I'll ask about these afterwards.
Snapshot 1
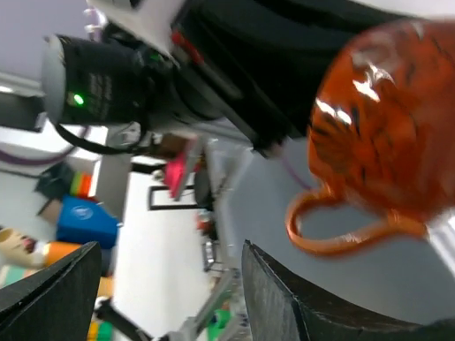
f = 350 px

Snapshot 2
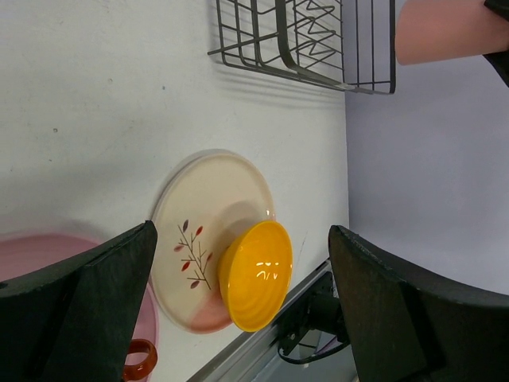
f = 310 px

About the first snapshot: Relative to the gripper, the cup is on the right.
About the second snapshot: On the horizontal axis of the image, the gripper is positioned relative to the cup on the right.
